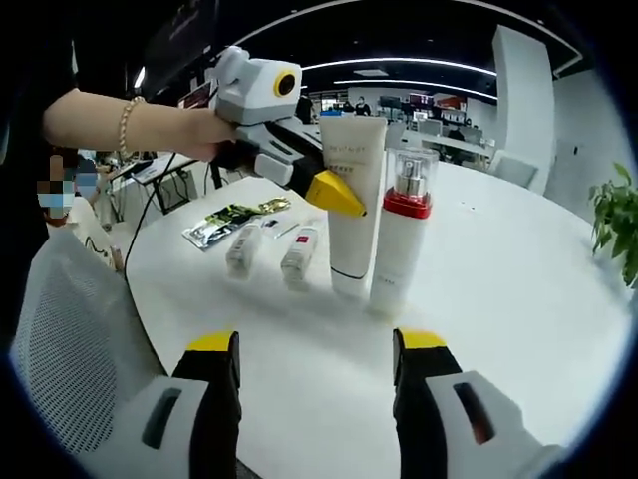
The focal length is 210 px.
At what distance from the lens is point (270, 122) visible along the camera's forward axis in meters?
0.186

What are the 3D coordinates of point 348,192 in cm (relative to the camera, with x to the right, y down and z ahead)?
(2.6, -3.9, 16.6)

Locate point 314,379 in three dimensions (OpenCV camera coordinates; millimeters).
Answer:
(-1, 123, 158)

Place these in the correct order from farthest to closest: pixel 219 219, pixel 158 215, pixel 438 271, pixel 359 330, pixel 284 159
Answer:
pixel 158 215, pixel 219 219, pixel 438 271, pixel 359 330, pixel 284 159

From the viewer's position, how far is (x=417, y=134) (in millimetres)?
2231

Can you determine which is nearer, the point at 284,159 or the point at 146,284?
the point at 284,159

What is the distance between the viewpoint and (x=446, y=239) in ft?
1.046

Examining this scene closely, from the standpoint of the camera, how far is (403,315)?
0.208 metres

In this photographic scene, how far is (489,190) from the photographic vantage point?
1.768 feet

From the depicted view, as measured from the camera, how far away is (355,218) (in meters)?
0.185

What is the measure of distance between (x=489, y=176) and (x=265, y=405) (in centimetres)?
111.9

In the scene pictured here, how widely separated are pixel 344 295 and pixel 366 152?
0.531 feet

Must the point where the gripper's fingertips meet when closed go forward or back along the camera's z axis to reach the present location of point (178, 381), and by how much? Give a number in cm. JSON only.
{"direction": "back", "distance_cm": 7.5}

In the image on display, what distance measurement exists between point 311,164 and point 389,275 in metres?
0.119

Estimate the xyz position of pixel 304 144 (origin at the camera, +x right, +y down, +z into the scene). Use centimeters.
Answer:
(-1.1, -9.6, 19.5)

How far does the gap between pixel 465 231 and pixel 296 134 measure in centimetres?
35.6

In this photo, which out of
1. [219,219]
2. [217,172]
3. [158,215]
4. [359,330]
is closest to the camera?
[359,330]

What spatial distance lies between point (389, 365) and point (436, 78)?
689.7cm

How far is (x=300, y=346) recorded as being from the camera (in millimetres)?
188

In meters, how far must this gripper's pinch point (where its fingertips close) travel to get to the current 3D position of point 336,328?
0.085

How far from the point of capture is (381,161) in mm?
155

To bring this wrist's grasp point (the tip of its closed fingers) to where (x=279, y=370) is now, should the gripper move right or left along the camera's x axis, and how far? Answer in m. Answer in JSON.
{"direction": "left", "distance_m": 0.045}

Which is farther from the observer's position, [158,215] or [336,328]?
[158,215]

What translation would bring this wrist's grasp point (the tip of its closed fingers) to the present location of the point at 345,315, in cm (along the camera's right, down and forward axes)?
(2.1, 2.6, 8.9)

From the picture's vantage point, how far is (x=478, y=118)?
3923 millimetres

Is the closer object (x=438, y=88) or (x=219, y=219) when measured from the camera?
(x=219, y=219)

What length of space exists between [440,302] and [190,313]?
308 millimetres
